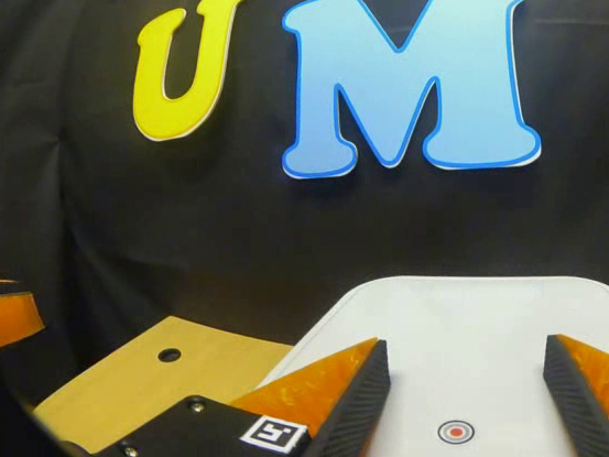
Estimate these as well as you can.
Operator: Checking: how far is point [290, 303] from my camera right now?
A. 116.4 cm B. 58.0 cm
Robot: B.
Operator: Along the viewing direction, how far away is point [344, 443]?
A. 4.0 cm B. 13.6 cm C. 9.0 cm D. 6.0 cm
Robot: C.
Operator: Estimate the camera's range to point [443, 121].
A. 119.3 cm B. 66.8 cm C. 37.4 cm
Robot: C.
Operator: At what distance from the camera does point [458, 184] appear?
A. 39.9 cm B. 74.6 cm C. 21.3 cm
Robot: A.
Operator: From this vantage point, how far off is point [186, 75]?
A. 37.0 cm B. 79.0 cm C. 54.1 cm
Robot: C.
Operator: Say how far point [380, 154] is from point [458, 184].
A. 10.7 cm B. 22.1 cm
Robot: A.
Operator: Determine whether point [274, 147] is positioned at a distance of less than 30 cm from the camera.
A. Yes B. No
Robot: B.
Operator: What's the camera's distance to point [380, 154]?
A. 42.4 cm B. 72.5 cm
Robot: A.
